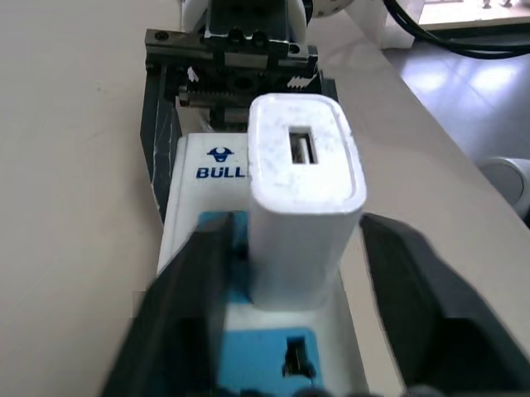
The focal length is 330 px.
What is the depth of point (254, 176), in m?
0.077
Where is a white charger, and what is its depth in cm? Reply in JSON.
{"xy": [305, 203], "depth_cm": 7.2}
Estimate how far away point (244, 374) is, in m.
0.083
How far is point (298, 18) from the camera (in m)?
0.152
